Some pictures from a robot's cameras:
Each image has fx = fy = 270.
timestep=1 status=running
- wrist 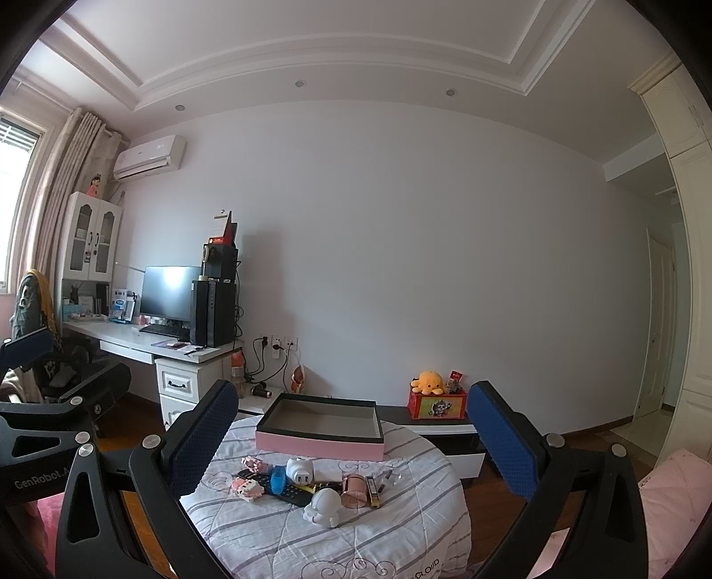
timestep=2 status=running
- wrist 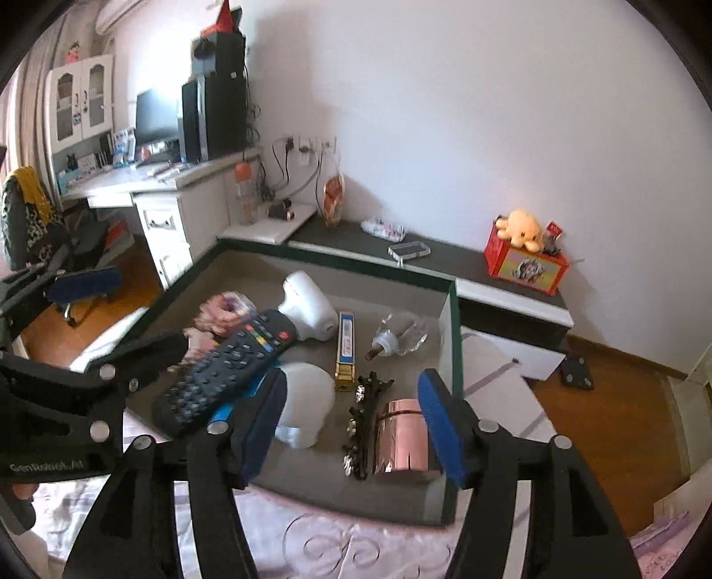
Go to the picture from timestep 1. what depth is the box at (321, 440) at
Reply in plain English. Close to 52.5 centimeters.
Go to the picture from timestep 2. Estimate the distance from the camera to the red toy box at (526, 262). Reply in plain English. Roughly 88.2 centimeters.
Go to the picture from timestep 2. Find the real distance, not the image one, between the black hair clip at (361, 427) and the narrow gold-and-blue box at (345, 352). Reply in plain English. Just about 6.7 centimeters.
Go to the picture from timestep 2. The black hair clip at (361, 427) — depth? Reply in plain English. Looks like 19.0 centimeters.
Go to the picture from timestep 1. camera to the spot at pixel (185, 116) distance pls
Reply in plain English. That's 168.3 centimeters.
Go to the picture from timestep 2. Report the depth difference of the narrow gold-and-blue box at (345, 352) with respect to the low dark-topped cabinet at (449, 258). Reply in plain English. I'd say -79.7 centimeters.
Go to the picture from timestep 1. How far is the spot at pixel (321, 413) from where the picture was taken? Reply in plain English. The spot at pixel (321, 413) sits about 75.2 centimeters away.
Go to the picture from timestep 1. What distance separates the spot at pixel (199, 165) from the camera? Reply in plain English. The spot at pixel (199, 165) sits about 173.7 centimeters away.
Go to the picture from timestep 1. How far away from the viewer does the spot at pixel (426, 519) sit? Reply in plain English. The camera is 32.8 centimeters from the spot at pixel (426, 519).
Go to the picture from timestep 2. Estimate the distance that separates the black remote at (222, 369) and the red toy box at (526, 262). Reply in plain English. Around 105.2 centimeters, point to point.
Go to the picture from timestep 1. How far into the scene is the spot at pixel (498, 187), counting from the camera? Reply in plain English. 164.7 centimeters or so.
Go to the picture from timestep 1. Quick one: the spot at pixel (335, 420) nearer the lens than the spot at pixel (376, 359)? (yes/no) yes
